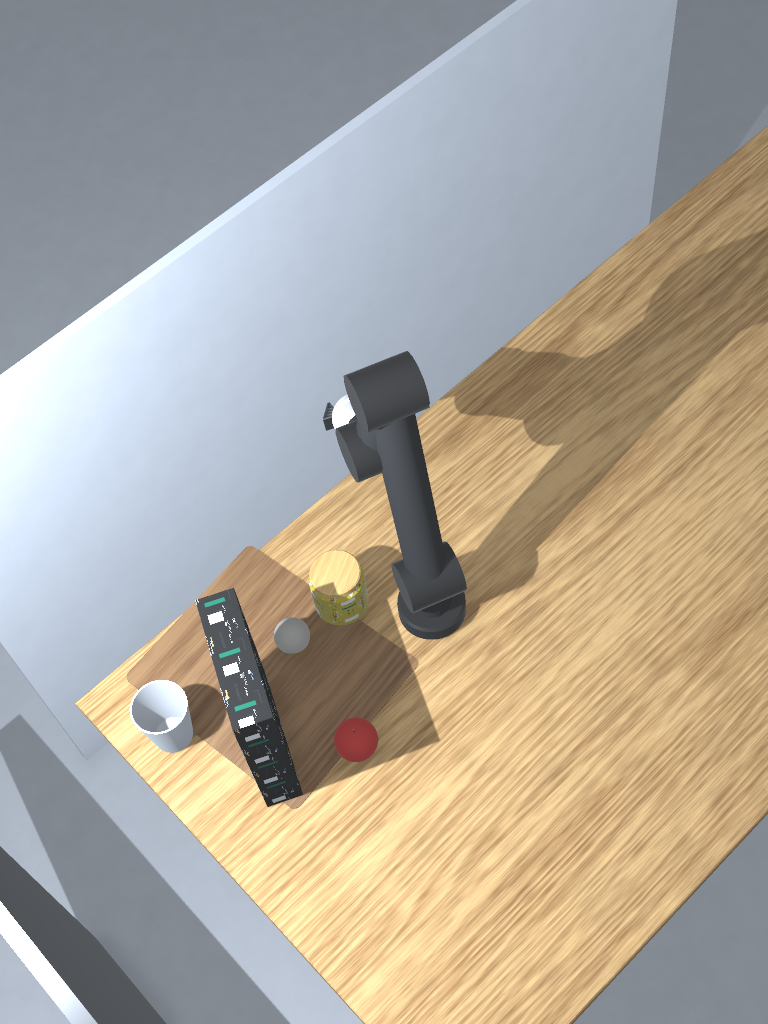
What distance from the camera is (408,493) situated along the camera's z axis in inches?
74.73

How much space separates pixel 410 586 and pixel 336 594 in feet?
0.402

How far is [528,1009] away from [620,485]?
85.1 cm

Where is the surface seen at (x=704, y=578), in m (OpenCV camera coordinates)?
(0.507, 0.105, 2.157)

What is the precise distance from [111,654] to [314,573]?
852 mm

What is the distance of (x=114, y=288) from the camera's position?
369.8cm

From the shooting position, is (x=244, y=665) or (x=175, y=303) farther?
(x=175, y=303)

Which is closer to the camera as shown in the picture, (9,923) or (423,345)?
(9,923)

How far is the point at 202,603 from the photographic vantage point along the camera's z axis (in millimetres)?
1860

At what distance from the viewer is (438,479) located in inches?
90.23

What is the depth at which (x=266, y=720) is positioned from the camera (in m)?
1.768

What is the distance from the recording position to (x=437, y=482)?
2.289 meters

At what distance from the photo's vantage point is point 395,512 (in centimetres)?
193.9

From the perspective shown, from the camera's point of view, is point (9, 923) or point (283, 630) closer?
point (9, 923)

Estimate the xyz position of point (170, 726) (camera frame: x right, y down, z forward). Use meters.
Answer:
(-0.328, 0.329, 2.091)

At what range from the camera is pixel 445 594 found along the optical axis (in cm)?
204.9

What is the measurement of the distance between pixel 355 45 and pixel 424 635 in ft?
8.429

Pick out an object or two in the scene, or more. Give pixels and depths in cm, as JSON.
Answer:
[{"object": "ball", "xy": [291, 635], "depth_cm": 210.0}, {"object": "jar", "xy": [338, 587], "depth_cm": 207.9}]
